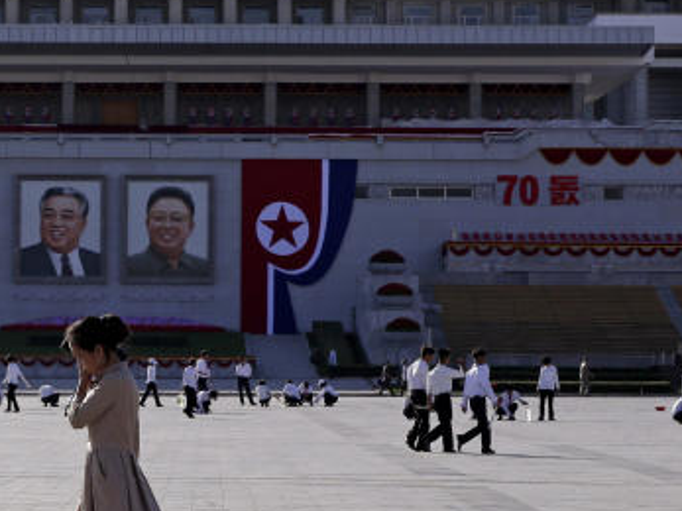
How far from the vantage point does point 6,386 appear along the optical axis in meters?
42.2

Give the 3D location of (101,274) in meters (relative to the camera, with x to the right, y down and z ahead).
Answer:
(-8.20, 0.66, 64.75)

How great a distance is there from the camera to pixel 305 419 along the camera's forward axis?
39405 mm

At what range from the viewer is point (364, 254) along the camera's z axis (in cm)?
6643

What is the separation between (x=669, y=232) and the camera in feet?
228

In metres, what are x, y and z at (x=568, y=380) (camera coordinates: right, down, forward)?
(6.17, 3.38, 52.90)

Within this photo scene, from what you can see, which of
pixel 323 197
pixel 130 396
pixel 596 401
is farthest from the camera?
pixel 323 197

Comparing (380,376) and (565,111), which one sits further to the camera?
(565,111)

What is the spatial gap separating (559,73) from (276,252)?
16403mm

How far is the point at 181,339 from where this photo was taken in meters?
60.6

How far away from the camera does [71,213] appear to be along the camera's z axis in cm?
6504

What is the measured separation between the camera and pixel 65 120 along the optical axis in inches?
2935

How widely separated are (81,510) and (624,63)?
65705mm

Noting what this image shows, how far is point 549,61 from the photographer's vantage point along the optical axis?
244ft

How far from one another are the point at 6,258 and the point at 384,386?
1849cm

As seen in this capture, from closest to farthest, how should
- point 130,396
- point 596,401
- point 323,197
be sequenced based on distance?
point 130,396, point 596,401, point 323,197

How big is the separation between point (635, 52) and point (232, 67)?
15.4m

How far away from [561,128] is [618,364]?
53.1ft

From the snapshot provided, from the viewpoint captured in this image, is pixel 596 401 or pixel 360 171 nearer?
pixel 596 401

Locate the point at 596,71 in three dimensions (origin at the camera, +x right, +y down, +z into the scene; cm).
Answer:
(1004, -727, 7598)

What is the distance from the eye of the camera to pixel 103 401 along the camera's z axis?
10.5 m

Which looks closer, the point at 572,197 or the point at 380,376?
the point at 380,376

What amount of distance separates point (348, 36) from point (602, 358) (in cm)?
2282
